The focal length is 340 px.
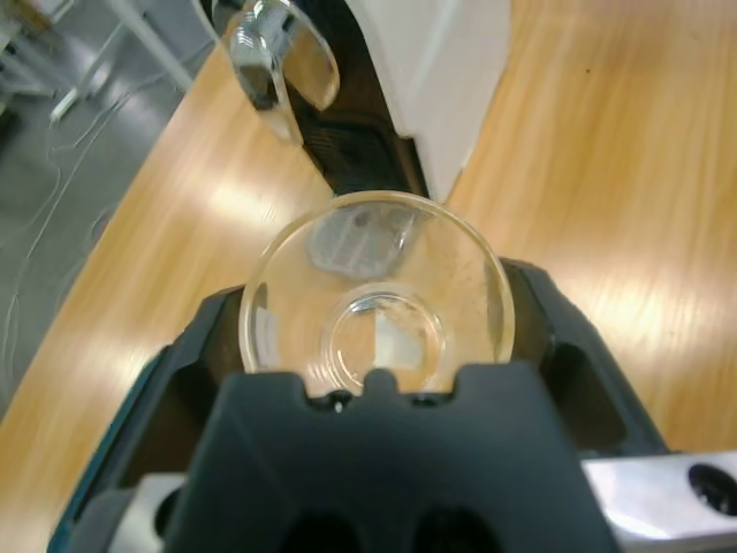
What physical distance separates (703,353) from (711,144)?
0.163m

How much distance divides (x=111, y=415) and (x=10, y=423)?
0.556 ft

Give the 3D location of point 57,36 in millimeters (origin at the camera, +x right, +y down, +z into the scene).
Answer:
(-2475, -2035, 2497)

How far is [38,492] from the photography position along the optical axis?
34.4 cm

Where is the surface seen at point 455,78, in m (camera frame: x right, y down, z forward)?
(0.054, -0.150, 0.233)

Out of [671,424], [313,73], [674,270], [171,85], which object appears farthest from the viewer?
[171,85]

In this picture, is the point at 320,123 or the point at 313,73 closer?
the point at 313,73

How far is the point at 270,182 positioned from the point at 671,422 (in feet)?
1.325

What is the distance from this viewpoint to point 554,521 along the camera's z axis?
3.9 centimetres

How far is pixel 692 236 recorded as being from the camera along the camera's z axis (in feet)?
0.785

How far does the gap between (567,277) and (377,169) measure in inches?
6.41

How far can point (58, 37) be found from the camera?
2.510m

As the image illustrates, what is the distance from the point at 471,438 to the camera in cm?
4.8

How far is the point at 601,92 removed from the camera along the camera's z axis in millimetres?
293

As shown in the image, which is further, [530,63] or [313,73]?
[530,63]

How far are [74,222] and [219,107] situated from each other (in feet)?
6.342

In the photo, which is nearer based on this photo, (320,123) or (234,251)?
(320,123)

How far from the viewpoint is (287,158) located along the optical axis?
0.382 meters

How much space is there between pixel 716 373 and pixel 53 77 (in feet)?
12.325

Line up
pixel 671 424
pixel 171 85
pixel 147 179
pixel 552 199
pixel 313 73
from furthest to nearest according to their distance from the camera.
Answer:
pixel 171 85 > pixel 147 179 > pixel 552 199 > pixel 671 424 > pixel 313 73

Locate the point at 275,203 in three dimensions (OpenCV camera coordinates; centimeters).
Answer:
(-10.8, -10.3, 36.7)

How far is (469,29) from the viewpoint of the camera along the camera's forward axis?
0.742 ft

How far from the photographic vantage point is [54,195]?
1.928 metres
